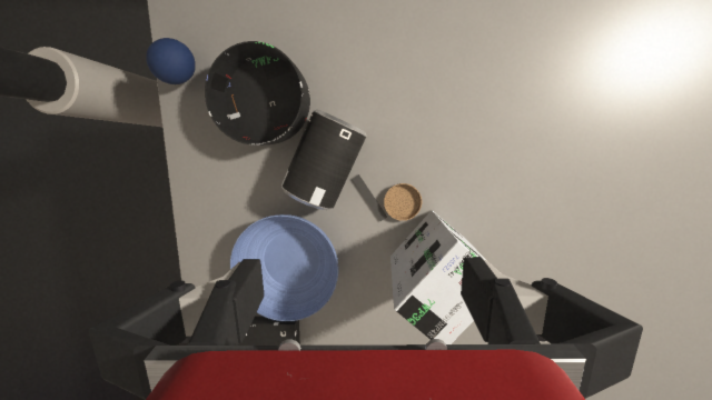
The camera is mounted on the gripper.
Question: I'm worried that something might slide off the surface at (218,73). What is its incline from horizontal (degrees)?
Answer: Approx. 89°

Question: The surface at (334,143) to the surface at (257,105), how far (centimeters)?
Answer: Approx. 15cm

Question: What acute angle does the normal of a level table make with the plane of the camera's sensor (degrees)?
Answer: Approx. 81°

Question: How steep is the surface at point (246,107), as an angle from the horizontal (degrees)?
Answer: Approx. 0°

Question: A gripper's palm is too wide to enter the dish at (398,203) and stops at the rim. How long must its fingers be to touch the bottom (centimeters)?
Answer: Approx. 1cm

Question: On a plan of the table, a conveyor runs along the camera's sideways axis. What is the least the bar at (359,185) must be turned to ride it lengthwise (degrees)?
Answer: Approx. 56°

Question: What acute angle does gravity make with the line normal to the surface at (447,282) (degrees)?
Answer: Approx. 0°

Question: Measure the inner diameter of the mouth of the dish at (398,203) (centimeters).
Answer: Approx. 5cm

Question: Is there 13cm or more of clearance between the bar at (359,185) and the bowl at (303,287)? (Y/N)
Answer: N

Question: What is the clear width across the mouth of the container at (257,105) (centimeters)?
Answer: Approx. 12cm

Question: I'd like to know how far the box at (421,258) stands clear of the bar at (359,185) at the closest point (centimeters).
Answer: Approx. 4cm

